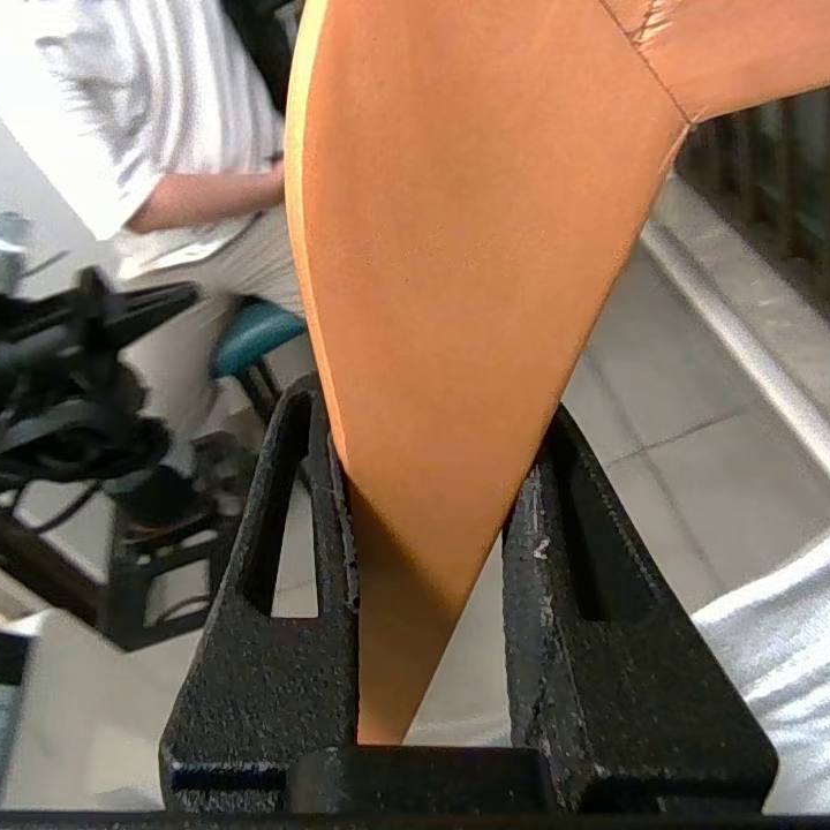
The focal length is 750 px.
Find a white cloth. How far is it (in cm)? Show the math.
Position in the image: (120, 82)
Edge pixels: (34, 161), (241, 45)
Size in the image = sqrt((241 - 34)^2 + (161 - 45)^2) = 237 px
Physical size: about 40.6 cm
Distance from the camera = focal length * physical size / size in the image = 750 * 40.6 / 237 = 128.5 cm
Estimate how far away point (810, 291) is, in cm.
123.7
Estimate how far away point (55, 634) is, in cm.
35.6
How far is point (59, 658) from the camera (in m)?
0.352
